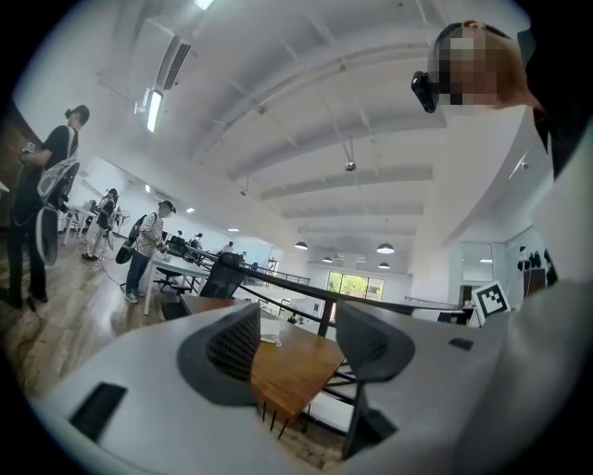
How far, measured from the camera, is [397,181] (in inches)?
115.58

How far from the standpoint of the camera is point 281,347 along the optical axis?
1.833 ft

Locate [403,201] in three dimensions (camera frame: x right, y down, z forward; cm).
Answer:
(335.1, -111.2, 376.1)

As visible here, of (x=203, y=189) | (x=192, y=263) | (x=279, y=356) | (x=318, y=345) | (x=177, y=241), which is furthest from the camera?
(x=203, y=189)

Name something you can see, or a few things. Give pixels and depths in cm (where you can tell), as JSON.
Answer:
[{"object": "table", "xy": [292, 370]}, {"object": "bag", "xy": [269, 327], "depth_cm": 72.2}]

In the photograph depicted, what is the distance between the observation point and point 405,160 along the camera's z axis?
2.478m

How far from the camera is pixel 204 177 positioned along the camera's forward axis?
3780mm

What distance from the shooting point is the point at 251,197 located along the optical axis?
5231 millimetres

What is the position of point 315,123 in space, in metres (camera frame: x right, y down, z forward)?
(0.338, -2.163, 2.243)

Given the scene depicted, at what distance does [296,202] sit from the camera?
17.514 ft

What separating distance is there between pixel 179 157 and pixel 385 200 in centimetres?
646.8

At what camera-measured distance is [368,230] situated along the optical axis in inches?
222.88

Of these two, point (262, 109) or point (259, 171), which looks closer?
point (262, 109)

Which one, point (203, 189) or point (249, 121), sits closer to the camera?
point (249, 121)

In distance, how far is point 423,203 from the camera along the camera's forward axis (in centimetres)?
351.4

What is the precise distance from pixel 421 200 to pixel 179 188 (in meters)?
7.281

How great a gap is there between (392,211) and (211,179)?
611.4cm

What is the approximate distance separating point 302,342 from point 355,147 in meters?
3.357
